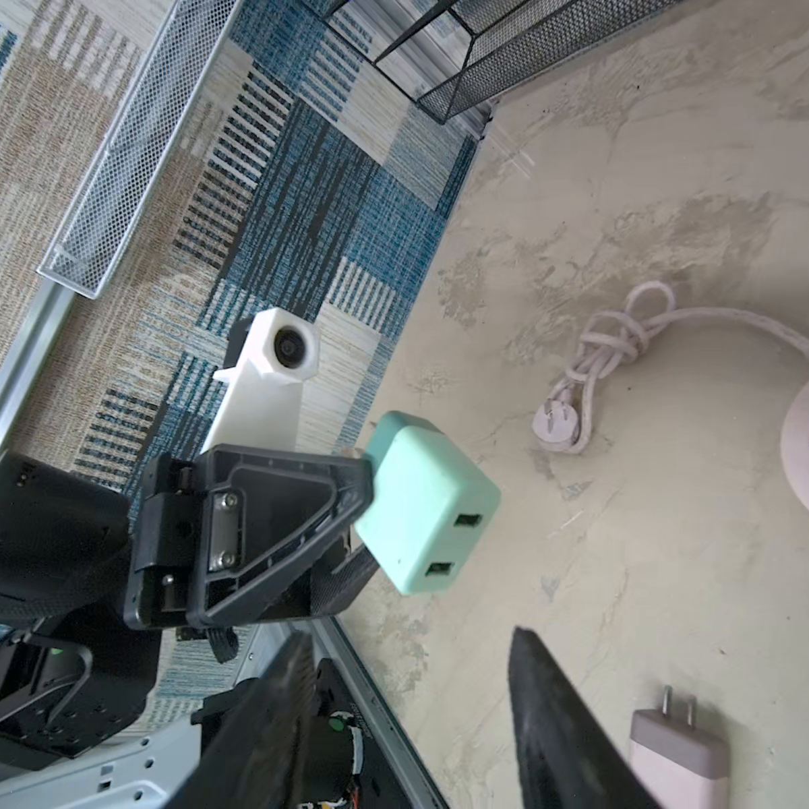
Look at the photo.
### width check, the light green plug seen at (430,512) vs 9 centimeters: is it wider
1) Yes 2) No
2

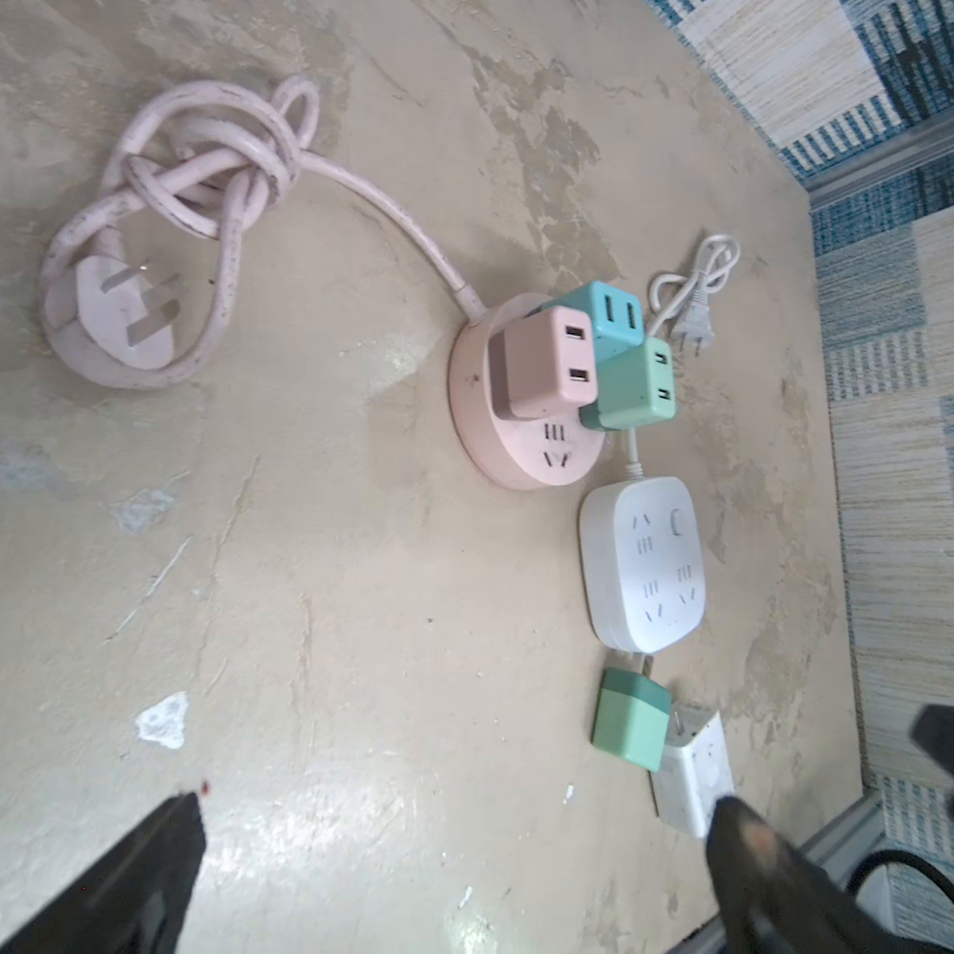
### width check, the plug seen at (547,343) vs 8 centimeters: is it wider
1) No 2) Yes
1

